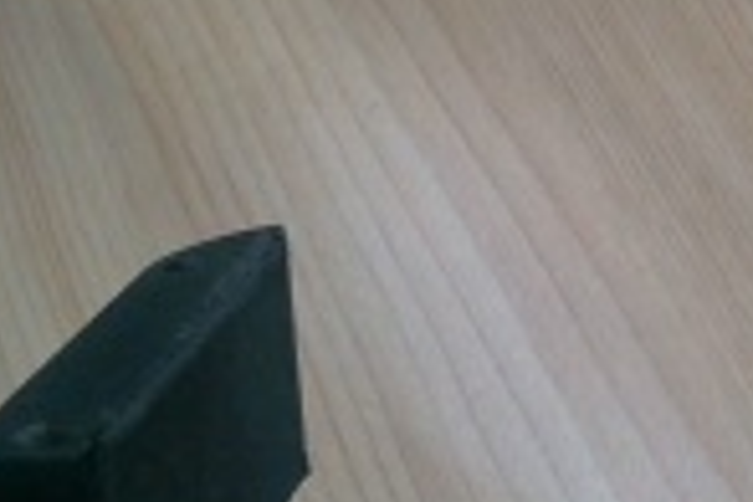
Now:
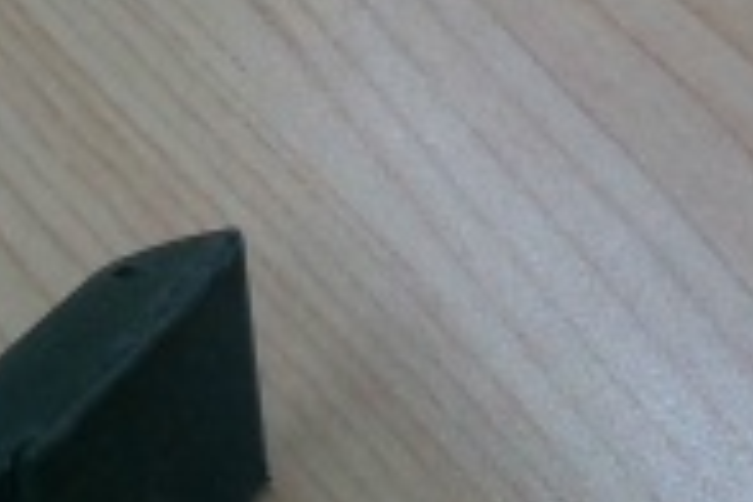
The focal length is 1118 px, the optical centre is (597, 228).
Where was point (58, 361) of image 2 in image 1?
on the gripper
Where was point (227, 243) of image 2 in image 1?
on the gripper
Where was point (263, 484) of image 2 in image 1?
on the gripper
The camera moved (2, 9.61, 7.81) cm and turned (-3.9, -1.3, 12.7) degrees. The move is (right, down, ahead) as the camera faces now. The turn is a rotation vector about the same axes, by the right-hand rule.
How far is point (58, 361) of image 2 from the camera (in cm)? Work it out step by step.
In image 1: it moves with the camera, so can't triangulate
Estimated depth ≈ 7.0 cm
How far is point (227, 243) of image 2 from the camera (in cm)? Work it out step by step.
In image 1: it moves with the camera, so can't triangulate
Estimated depth ≈ 8.7 cm
